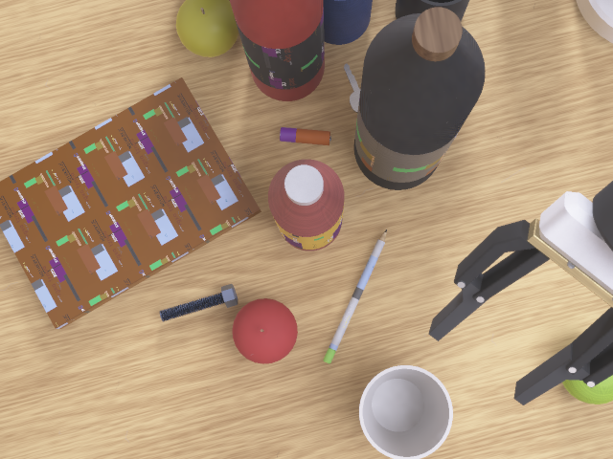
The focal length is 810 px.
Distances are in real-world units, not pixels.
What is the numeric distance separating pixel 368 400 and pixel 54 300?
1.041 feet

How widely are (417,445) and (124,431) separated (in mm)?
281

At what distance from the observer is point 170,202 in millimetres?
800

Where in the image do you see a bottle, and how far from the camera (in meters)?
(415,97), 0.557 meters

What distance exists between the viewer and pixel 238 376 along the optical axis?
79.1 cm

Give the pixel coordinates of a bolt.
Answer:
(202, 303)

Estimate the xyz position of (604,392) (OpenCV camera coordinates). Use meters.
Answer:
(0.267, 0.146, 0.728)

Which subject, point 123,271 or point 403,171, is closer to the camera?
point 403,171

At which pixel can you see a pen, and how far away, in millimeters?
(354, 298), 790 millimeters

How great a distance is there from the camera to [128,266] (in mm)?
792

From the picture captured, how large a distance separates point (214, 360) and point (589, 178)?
412 mm

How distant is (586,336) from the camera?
0.50 metres

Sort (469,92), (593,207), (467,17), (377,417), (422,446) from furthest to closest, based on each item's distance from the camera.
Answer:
(467,17), (377,417), (422,446), (469,92), (593,207)

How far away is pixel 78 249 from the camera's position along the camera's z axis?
0.80m

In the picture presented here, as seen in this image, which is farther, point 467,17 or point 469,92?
point 467,17

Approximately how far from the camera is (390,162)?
0.70 metres

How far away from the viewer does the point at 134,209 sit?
80.0 centimetres

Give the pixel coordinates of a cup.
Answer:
[405, 412]

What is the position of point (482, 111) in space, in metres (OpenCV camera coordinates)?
(0.177, -0.119, 0.820)

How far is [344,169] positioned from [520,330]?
23.3 cm

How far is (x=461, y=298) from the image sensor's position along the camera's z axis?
20.03 inches
